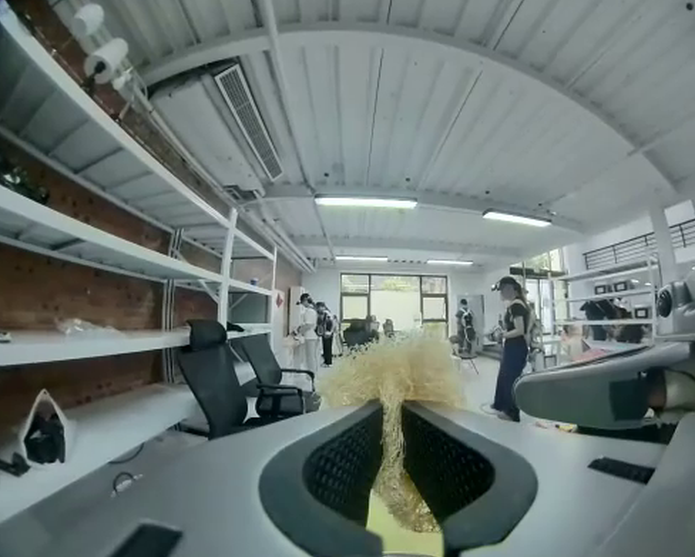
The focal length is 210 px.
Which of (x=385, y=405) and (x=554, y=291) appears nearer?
(x=385, y=405)

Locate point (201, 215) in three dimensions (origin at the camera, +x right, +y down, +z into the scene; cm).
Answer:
(-109.6, -47.2, 149.9)

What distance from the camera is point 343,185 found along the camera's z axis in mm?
2902

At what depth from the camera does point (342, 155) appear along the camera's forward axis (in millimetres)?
2358

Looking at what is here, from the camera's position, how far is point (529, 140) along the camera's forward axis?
61.63 inches

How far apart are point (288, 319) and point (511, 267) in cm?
555.6

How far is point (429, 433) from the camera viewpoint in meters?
0.070

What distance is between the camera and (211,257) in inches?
91.32

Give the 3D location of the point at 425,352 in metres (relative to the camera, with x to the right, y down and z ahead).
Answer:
(0.040, 0.039, 0.105)

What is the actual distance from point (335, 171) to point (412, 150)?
3.203ft

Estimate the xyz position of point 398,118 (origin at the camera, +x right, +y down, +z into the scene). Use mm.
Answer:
(420, -1533, 1785)

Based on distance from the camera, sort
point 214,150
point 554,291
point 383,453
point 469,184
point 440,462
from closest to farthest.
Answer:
point 440,462, point 383,453, point 214,150, point 469,184, point 554,291

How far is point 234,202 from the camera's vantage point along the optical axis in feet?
8.423

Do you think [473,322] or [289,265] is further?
[289,265]

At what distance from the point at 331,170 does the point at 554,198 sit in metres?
3.313

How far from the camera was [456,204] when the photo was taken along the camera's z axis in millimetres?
2724

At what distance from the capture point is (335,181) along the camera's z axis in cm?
283.3

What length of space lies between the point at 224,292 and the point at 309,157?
5.753 feet

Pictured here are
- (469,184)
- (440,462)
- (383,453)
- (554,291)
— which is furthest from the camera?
(554,291)

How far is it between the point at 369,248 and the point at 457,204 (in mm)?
2259

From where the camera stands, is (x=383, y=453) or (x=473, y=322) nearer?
(x=383, y=453)

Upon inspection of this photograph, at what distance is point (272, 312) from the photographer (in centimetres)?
261.7

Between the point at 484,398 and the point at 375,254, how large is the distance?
364.8 cm
